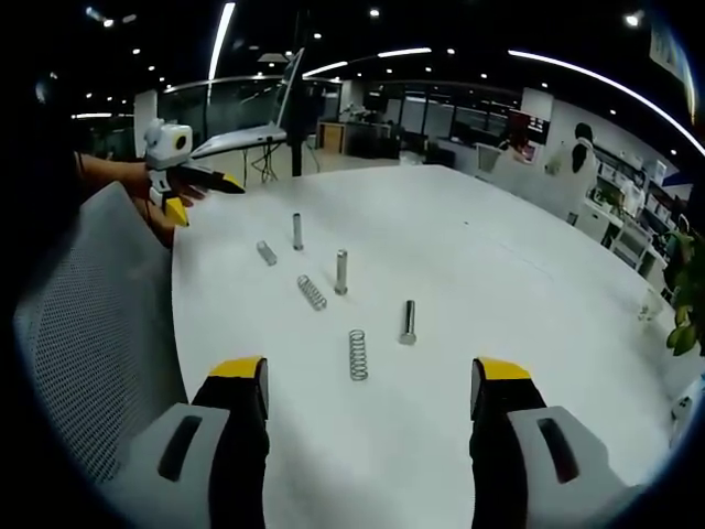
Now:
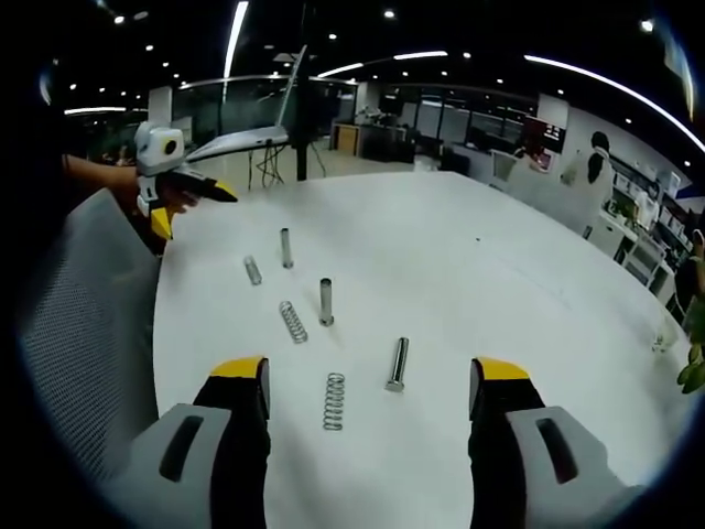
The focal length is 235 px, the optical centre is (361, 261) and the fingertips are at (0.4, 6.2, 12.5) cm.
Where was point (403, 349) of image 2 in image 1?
[411, 309]
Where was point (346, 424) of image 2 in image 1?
[369, 373]
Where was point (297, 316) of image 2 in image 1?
[316, 287]
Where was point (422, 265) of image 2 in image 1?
[419, 245]
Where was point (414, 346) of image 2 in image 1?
[420, 307]
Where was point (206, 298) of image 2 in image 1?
[224, 280]
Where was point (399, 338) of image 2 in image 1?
[406, 301]
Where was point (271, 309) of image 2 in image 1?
[288, 284]
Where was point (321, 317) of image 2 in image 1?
[336, 288]
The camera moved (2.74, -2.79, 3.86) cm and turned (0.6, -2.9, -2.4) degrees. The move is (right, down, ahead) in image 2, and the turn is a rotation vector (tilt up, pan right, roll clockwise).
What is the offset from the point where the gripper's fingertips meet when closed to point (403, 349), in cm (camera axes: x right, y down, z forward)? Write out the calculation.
Match in image 1: (411, 309)
Lens distortion: too large to triangulate
Estimated depth ≈ 22.4 cm
Right of the camera ≈ 4.4 cm
Down from the camera ≈ 9.0 cm
From the fingertips = (right, down, depth) - fingertips = (4.4, 9.0, 22.4) - (0.4, 6.2, 12.5) = (4.0, 2.8, 9.9) cm
Between the fingers? no
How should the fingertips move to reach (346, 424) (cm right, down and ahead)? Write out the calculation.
Match in image 1: (369, 373)
Lens distortion: too large to triangulate
Estimated depth ≈ 16.1 cm
Right of the camera ≈ -1.2 cm
Down from the camera ≈ 13.6 cm
From the fingertips = (right, down, depth) - fingertips = (-1.2, 13.6, 16.1) - (0.4, 6.2, 12.5) = (-1.6, 7.4, 3.6) cm
Between the fingers? no
